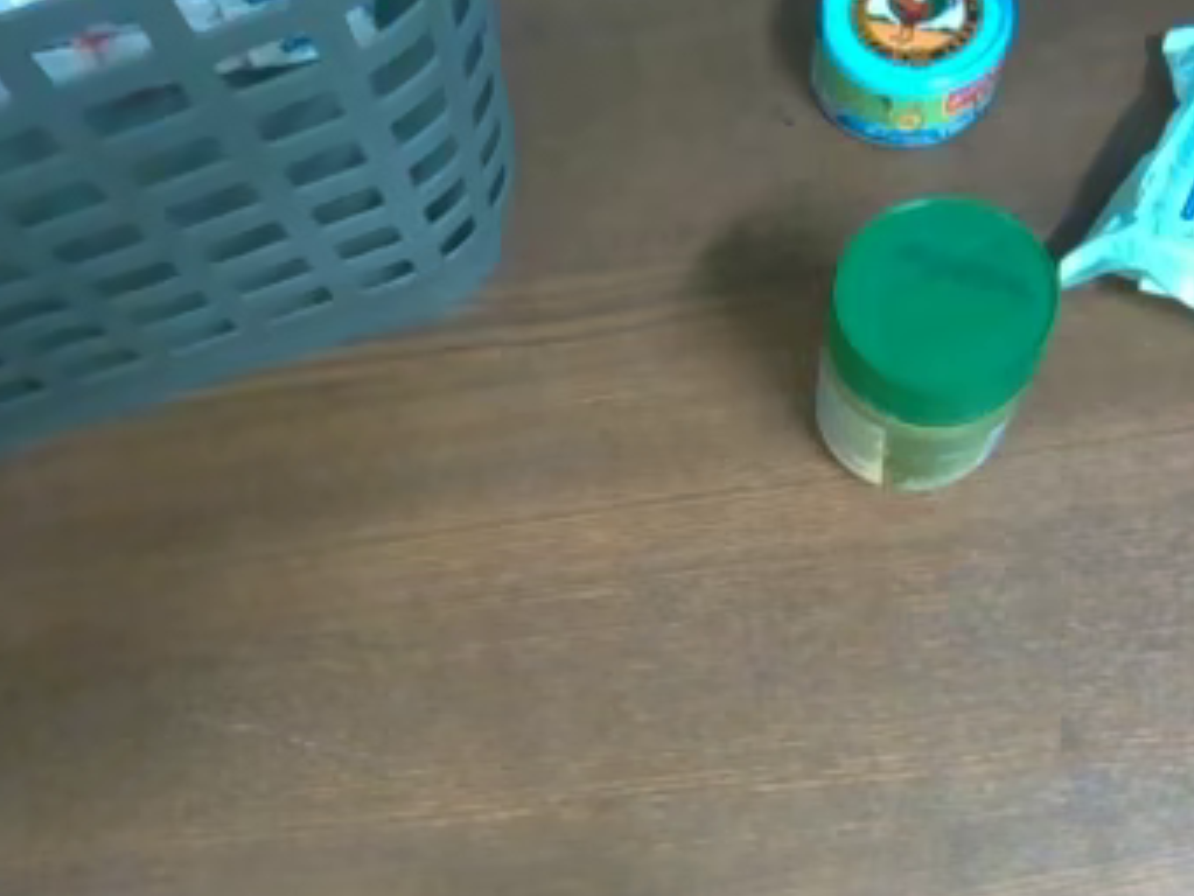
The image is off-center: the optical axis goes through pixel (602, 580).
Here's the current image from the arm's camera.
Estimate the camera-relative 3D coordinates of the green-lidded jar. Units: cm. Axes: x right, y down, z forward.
(10.1, -8.4, 33.7)

